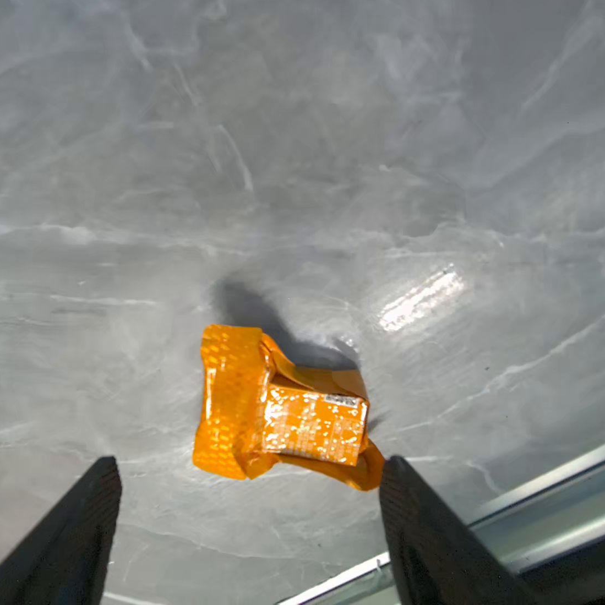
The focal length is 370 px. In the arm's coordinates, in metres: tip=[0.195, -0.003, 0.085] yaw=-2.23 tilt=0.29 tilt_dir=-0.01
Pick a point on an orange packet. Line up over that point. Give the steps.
Orange packet: pixel (277, 407)
Going straight down, the gripper lands at: (271, 356)
Offset right in the image ≈ 0.003 m
Offset up in the image ≈ -0.019 m
Image right, in the arm's axes = (cos(yaw), sin(yaw)) = (cos(-2.23), sin(-2.23)) = (-0.612, -0.790)
Image up, in the arm's axes = (-sin(yaw), cos(yaw)) = (0.790, -0.612)
Move = offset right · image right + offset up · image up = 0.003 · (-0.612, -0.790) + (-0.019) · (0.790, -0.612) = (-0.017, 0.009) m
Goal = tip + move = (0.195, -0.003) + (-0.017, 0.009) = (0.178, 0.006) m
Distance to move = √((-0.017)² + 0.009²) = 0.019 m
Already lined up (within 0.02 m)? 0.019 < 0.02, so yes
